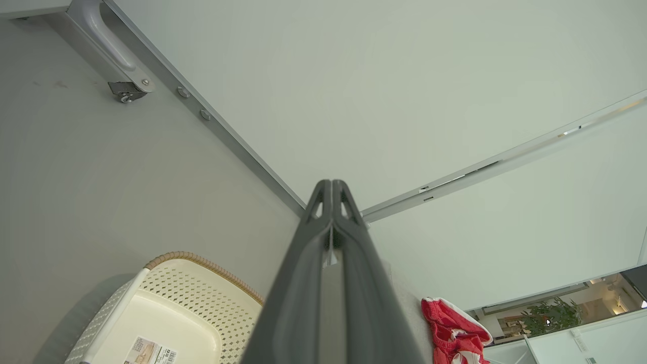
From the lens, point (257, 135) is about 74.0 centimeters away.
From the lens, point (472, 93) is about 64.5 centimeters away.
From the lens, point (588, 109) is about 63.9 centimeters away.
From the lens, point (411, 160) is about 78.0 centimeters away.
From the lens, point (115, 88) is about 50.0 centimeters away.
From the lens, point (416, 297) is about 65.8 centimeters away.
